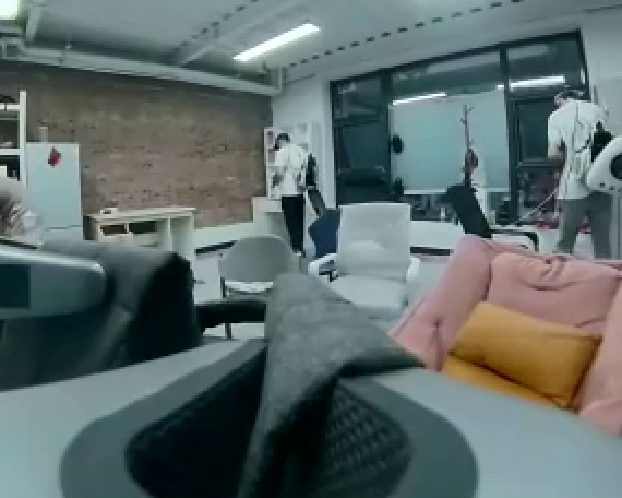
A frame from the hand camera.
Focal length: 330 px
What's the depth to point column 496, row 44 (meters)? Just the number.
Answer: 3.36
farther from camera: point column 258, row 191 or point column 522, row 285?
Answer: point column 258, row 191
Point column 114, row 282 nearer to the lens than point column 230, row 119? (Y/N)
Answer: Y
